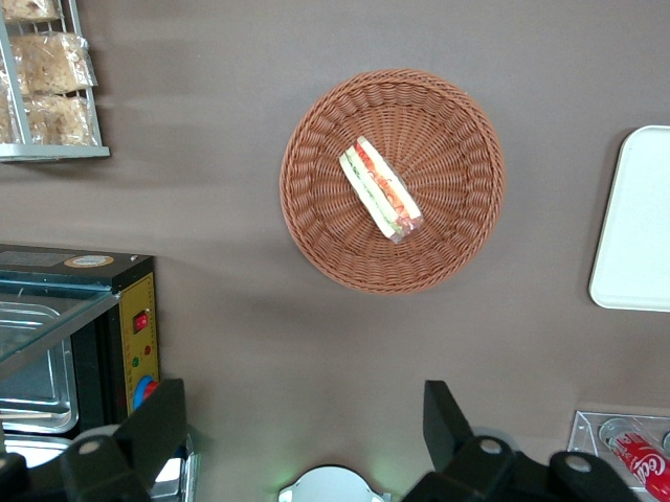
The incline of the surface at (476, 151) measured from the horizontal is 60 deg.
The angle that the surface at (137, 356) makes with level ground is 89 deg.
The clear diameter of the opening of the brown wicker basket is 27.5 centimetres.
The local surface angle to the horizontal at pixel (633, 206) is 0 deg.
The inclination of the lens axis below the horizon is 76 deg.
